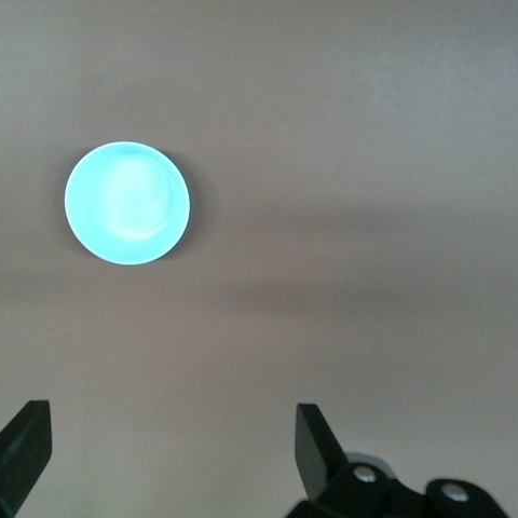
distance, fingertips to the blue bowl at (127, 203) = 0.313 meters
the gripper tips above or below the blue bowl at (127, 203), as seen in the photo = below
